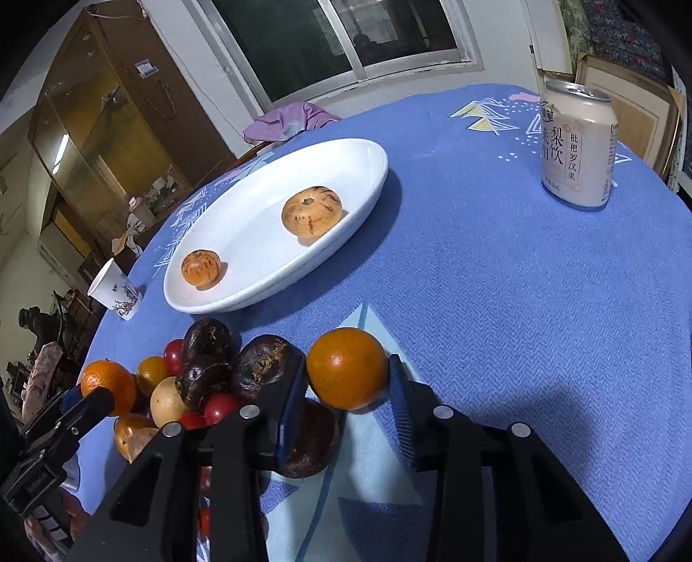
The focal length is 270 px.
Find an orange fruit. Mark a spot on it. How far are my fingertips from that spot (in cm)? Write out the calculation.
Where the fingertips would meet: pixel (350, 368), depth: about 12.9 cm
Orange fruit: pixel (347, 362), depth: about 10.5 cm
Forward = object depth - fingertip depth = 10.5 - 12.9 = -2.4 cm
Right of the fingertips: about -0.1 cm
Down from the fingertips: about -0.9 cm
Distance = sqrt(forward^2 + right^2 + down^2) = sqrt((-2.4)^2 + (-0.1)^2 + (-0.9)^2) = 2.6 cm
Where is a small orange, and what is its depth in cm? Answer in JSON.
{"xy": [152, 369], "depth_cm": 16.5}
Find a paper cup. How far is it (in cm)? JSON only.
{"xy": [121, 295], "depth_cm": 29.5}
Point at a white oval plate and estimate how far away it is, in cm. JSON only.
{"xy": [241, 225], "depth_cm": 30.0}
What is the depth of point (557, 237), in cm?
13.5
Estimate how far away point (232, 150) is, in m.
1.271
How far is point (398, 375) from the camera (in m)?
0.101
